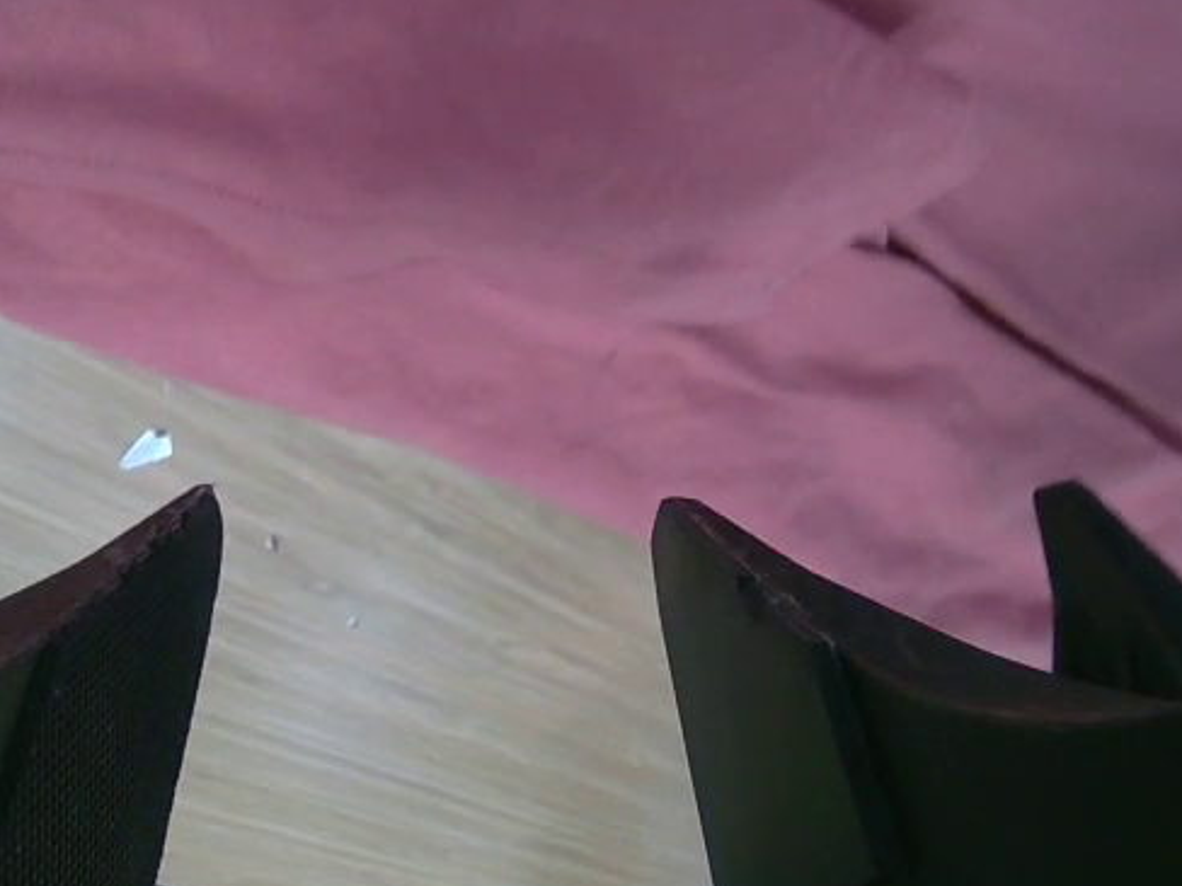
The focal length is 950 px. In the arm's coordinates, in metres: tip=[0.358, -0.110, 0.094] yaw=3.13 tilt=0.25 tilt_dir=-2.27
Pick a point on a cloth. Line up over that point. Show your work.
Cloth: at (115, 59)
Where the gripper would land: (394, 286)
Gap right in the picture ≈ -0.045 m
Gap up in the picture ≈ 0.054 m
Picture right, in the arm's axes = (cos(yaw), sin(yaw)) = (cos(3.13), sin(3.13)) = (-1.000, 0.012)
Picture up, in the arm's axes = (-sin(yaw), cos(yaw)) = (-0.012, -1.000)
Move = gap right × picture right + gap up × picture up = -0.045 × (-1.000, 0.012) + 0.054 × (-0.012, -1.000) = (0.044, -0.055) m
New position = tip + move = (0.358, -0.110) + (0.044, -0.055) = (0.402, -0.165) m
Length of the move = √(0.044² + (-0.055)²) = 0.070 m
Lined up already (within 0.02 m)? 0.070 ≥ 0.02, so no
